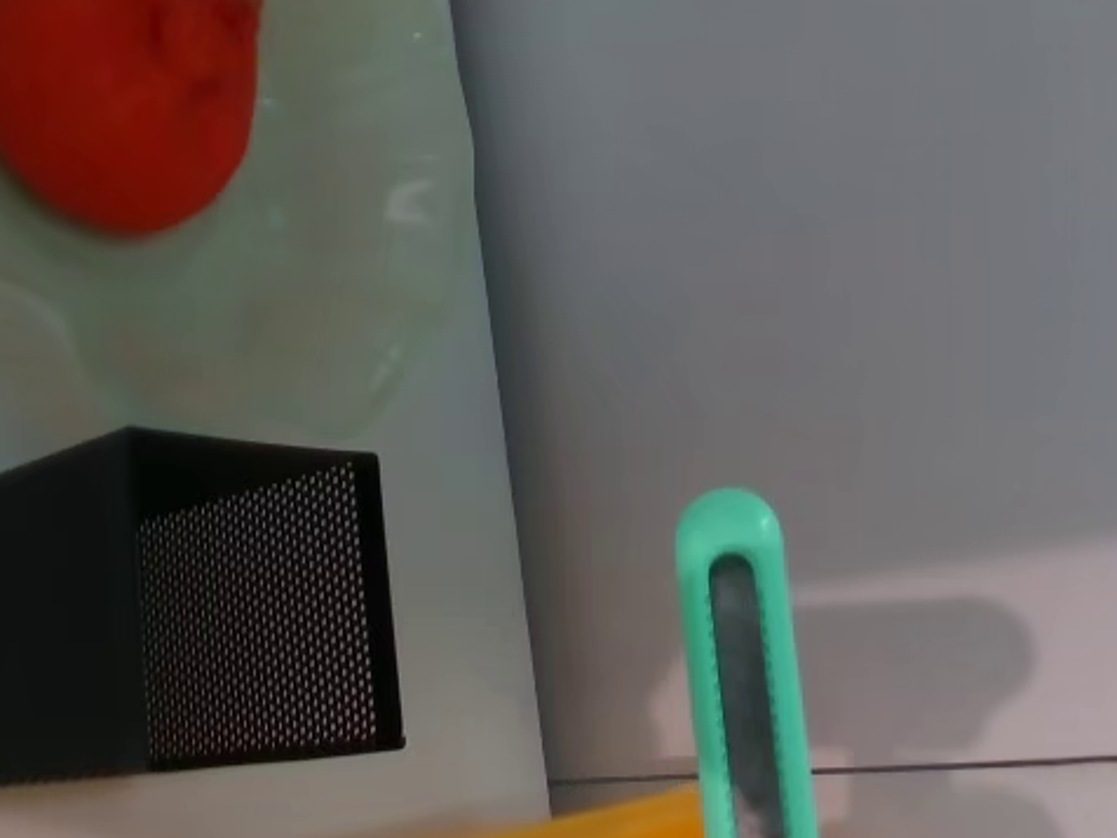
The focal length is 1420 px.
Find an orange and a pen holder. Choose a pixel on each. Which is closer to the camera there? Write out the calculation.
Orange: pixel (113, 88), depth ≈ 37.3 cm
Pen holder: pixel (139, 616), depth ≈ 28.6 cm
Depths: 28.6 < 37.3
Answer: pen holder
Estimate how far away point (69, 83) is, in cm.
37.1
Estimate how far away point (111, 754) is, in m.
0.289
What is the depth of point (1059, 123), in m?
0.405
